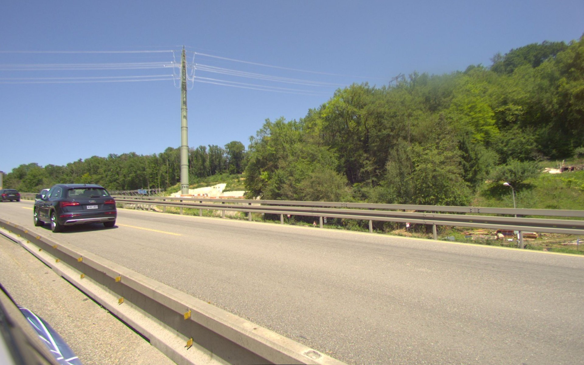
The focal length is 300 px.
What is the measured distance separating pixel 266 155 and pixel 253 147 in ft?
14.2

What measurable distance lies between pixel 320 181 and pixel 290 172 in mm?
12284

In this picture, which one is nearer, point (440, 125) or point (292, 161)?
point (440, 125)

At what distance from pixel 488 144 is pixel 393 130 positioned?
70.5 feet

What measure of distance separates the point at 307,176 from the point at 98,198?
45.4 meters

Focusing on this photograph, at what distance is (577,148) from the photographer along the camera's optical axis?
152 feet

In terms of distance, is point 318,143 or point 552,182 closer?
point 552,182

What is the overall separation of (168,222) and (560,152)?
2442 inches

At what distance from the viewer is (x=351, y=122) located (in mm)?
60511

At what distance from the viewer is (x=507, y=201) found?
37365 mm

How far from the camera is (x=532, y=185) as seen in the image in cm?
4357

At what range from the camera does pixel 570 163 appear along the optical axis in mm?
46013

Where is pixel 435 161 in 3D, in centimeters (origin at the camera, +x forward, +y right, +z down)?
(3994, 1944, -257)

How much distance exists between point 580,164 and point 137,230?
59.8m

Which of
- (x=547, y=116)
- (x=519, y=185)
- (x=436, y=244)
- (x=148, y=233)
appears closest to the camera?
(x=148, y=233)

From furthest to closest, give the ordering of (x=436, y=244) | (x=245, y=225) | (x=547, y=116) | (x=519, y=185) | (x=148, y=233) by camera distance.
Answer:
1. (x=547, y=116)
2. (x=519, y=185)
3. (x=436, y=244)
4. (x=245, y=225)
5. (x=148, y=233)

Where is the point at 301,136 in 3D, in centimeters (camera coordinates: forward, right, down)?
(6805, 310, -986)

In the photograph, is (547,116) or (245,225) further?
(547,116)

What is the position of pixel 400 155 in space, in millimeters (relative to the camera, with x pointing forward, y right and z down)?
(44906, 16763, -3740)

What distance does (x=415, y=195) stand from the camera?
4302 centimetres

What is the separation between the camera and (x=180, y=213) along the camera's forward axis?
1930 centimetres

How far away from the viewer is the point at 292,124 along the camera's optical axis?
241 ft

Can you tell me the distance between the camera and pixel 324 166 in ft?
171
